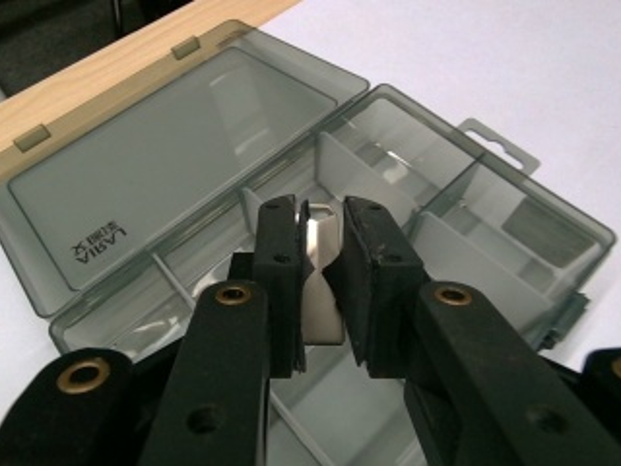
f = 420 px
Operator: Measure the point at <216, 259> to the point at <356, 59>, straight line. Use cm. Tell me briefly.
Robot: ~17cm
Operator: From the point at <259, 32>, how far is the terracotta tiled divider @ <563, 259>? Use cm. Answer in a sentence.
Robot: I'd need a view that shows the terracotta tiled divider, and this one doesn't.
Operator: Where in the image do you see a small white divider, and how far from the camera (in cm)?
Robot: <321, 255>, 10cm
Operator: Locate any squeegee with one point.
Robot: I can't see the squeegee here.
